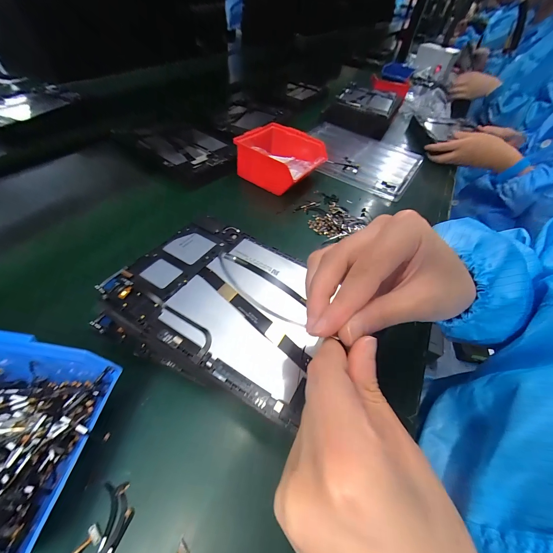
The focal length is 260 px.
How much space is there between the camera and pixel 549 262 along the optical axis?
9.21 inches

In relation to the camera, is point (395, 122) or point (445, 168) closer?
point (445, 168)

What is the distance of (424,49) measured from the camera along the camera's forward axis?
3.577ft

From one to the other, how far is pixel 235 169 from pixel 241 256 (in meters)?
0.268

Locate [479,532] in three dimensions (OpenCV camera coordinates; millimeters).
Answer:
(129, 163, 164)

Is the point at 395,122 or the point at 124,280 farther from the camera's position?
the point at 395,122

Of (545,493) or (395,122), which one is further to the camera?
(395,122)

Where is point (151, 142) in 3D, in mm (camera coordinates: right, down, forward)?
(-250, -267, 514)

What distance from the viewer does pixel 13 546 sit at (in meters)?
0.153

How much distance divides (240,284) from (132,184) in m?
0.387

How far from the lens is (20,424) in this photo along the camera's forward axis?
0.616ft

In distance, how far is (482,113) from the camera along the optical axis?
840mm

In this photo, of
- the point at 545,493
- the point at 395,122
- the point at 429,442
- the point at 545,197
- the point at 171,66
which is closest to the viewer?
the point at 545,493

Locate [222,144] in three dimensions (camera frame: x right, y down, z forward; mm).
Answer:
(-112, -275, 535)

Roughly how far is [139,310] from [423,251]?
21.9 centimetres

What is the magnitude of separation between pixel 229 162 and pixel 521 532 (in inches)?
21.09

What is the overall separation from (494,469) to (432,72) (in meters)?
1.534

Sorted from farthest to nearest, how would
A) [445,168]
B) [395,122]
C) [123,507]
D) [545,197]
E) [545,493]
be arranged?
[395,122]
[445,168]
[545,197]
[123,507]
[545,493]

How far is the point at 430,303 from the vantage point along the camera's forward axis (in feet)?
0.458

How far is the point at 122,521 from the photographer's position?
0.576 feet

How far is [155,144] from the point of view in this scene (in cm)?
50.9

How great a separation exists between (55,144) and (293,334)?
739 mm

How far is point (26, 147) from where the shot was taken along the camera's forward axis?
0.560 meters
